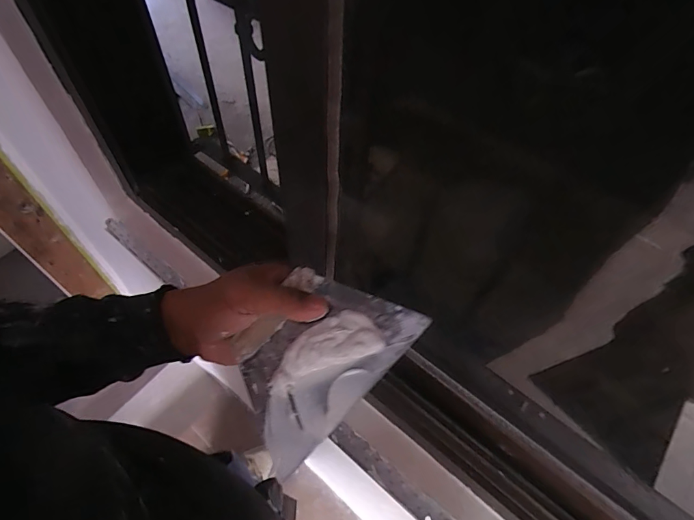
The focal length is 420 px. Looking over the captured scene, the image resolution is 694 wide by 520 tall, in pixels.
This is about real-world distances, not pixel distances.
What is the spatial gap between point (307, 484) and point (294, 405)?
113.5 centimetres

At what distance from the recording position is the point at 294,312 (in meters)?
0.300

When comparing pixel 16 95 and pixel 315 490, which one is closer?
pixel 16 95

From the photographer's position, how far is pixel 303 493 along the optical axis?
1258mm

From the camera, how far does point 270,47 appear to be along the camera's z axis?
59.9cm

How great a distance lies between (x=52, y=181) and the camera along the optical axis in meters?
1.107

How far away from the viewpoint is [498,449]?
0.412 metres

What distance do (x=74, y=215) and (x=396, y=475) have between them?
124.3 cm

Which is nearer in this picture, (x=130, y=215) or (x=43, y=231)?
(x=130, y=215)

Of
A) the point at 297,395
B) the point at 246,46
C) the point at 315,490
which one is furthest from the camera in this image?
the point at 315,490

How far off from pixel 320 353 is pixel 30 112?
95.8 cm

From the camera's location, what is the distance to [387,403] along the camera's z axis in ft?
1.507

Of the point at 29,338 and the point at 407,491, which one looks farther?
the point at 407,491

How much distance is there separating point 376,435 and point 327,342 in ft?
0.803

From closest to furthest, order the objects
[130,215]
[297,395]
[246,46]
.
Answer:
[297,395], [246,46], [130,215]

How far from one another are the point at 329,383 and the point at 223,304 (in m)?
0.093

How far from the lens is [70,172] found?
1.070 metres

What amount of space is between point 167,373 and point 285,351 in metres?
1.589

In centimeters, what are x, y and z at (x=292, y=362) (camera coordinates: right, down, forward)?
(-3.9, 7.2, 29.4)

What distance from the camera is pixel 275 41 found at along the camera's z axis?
59.2 cm

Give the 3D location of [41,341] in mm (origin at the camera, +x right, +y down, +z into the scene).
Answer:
(-237, 64, 307)

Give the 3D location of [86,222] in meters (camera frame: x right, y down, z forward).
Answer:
(-0.829, -0.119, 1.274)

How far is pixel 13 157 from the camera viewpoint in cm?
103.8
